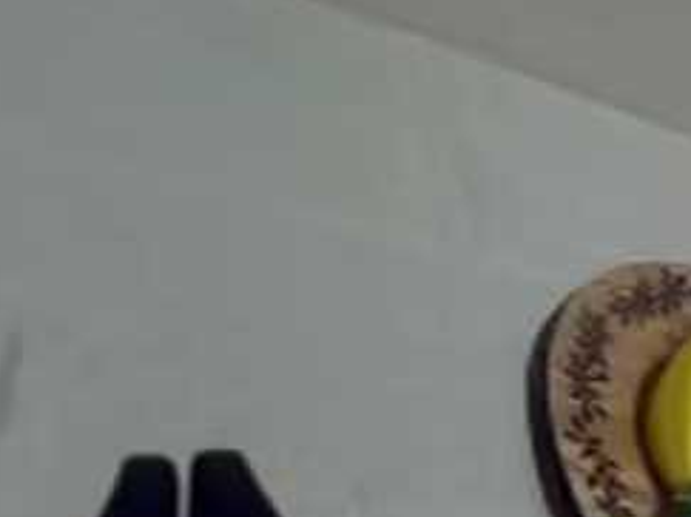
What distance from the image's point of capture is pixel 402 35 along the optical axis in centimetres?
70.6

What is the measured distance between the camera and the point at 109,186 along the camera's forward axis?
0.472 meters

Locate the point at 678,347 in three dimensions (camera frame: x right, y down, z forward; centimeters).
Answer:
(16.7, 4.4, 53.2)

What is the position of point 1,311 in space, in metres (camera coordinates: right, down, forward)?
(-0.125, 0.020, 0.388)

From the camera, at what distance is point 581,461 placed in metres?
0.429

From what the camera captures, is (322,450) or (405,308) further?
(405,308)

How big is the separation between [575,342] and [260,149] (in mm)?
179

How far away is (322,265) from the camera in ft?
1.596

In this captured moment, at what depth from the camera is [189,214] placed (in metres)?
0.478

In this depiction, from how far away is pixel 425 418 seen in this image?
1.432ft

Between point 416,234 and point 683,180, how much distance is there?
268 mm

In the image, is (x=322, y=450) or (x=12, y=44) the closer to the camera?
(x=322, y=450)

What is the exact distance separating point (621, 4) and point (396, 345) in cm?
36.2

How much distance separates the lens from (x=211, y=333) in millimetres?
424

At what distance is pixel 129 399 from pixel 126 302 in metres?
0.051

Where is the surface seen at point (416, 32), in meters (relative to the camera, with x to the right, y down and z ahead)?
(0.049, -0.148, 0.715)

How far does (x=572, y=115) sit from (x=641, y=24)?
0.082m

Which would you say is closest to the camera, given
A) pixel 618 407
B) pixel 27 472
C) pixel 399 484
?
pixel 27 472

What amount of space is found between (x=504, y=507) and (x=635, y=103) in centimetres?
42.4

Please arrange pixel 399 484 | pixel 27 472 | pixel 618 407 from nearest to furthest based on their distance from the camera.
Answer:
pixel 27 472 → pixel 399 484 → pixel 618 407

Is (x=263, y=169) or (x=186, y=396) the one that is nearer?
(x=186, y=396)

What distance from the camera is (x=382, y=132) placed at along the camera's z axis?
59.9cm

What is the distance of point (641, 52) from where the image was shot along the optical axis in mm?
734
